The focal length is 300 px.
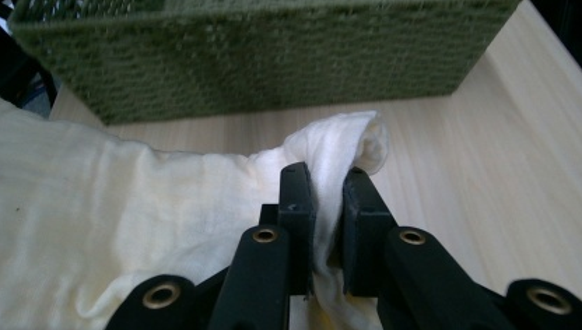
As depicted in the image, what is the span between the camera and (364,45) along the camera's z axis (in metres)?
0.26

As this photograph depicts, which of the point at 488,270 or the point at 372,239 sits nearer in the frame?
the point at 372,239

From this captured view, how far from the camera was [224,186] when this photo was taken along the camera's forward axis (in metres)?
0.10

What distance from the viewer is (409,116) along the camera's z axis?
1.042 ft

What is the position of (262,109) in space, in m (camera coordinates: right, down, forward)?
(-0.030, -0.058, 0.318)

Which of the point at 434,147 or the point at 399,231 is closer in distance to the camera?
the point at 399,231

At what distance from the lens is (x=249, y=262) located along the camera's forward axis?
0.06 metres

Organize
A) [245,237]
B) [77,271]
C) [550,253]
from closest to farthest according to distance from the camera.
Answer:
1. [245,237]
2. [77,271]
3. [550,253]

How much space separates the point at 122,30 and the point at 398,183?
257 mm

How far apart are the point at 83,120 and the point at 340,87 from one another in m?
0.27

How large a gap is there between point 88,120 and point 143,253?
0.925 ft

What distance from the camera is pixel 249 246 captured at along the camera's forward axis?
66mm

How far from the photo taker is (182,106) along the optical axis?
299mm

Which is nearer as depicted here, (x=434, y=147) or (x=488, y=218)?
(x=488, y=218)

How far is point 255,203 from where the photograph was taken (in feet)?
0.33

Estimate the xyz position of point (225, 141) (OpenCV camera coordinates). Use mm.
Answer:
(-65, -23, 305)

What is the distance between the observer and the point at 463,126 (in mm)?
311

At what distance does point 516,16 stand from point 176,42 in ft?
1.40

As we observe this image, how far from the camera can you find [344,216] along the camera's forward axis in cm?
8.4

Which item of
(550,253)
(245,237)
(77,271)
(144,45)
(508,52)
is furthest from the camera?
(508,52)

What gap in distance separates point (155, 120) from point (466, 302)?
1.064 feet

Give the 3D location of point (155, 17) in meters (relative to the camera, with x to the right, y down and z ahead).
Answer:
(-0.094, -0.103, 0.210)

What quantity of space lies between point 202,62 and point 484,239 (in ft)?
0.92
